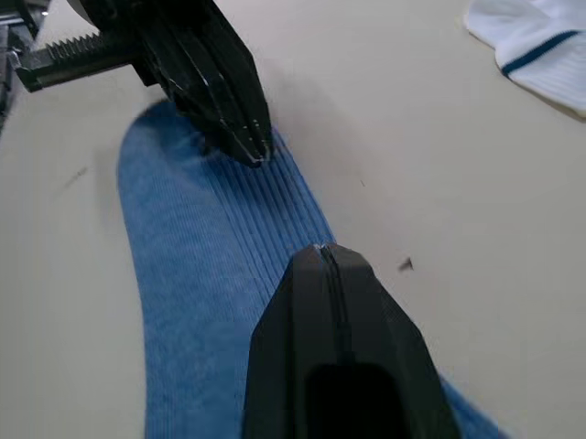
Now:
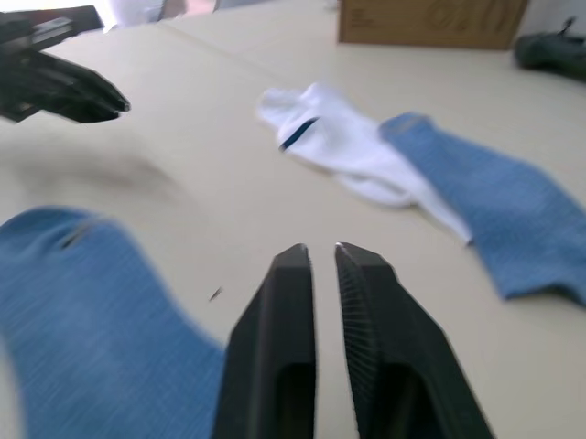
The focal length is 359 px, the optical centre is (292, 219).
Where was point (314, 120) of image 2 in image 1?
[566, 36]
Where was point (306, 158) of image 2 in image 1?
[543, 91]
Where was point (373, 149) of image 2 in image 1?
out of view
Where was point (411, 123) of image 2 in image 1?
out of view
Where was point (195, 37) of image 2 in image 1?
out of view
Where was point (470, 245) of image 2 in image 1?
out of view
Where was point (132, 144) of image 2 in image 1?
[300, 35]
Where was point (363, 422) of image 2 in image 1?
on the gripper
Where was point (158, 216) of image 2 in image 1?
[331, 131]
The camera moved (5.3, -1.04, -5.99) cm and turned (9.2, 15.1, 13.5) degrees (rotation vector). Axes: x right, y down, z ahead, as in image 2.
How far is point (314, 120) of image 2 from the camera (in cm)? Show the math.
Match in image 1: (566, 36)
Lens distortion: too large to triangulate
Depth ≈ 30.9 cm
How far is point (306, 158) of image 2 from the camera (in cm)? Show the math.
Match in image 1: (543, 91)
Lens distortion: too large to triangulate
Depth ≈ 28.5 cm
